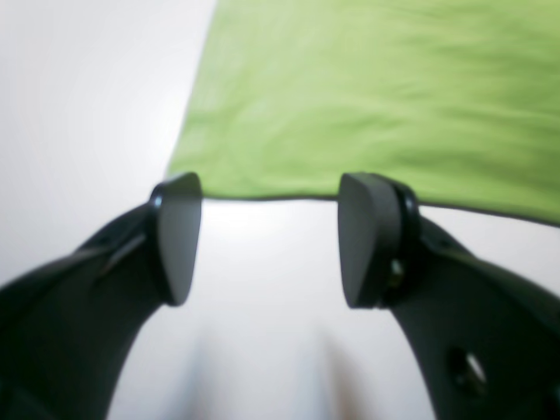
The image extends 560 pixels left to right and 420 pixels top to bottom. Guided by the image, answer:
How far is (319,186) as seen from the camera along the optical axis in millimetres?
208

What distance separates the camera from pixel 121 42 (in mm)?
249

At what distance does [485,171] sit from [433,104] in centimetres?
6.1

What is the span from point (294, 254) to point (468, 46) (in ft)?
0.748

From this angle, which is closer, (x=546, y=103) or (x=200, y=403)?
(x=200, y=403)

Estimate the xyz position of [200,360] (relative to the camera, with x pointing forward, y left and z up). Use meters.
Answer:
(0.165, 0.042, -0.079)

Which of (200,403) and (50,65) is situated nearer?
(200,403)

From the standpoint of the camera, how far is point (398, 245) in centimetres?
8.1

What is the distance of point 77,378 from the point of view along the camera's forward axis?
6.2cm

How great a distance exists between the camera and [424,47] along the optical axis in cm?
25.9

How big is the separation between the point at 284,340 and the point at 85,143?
0.182 metres

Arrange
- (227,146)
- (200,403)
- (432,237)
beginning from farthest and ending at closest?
(227,146)
(200,403)
(432,237)

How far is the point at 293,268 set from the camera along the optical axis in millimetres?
186

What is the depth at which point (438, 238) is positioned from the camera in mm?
81

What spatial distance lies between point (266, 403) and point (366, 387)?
52 millimetres

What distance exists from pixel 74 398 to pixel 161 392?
11.3 centimetres

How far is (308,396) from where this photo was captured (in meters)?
0.161

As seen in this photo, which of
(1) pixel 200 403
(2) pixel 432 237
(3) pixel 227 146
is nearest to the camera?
(2) pixel 432 237

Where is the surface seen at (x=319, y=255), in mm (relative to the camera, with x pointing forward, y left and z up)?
(190, -23, -27)

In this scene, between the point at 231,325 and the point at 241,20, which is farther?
the point at 241,20

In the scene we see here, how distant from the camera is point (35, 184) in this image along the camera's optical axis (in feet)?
0.652

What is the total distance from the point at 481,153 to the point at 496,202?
38 millimetres

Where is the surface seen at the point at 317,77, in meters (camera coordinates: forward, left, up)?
(0.243, -0.028, 0.101)
